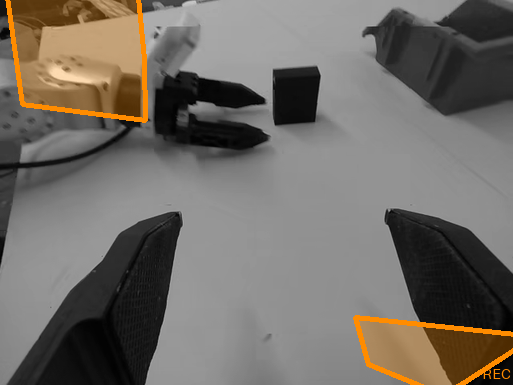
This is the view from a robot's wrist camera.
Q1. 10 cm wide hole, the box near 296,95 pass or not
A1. yes

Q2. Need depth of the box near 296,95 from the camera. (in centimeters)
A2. About 31.9 cm.

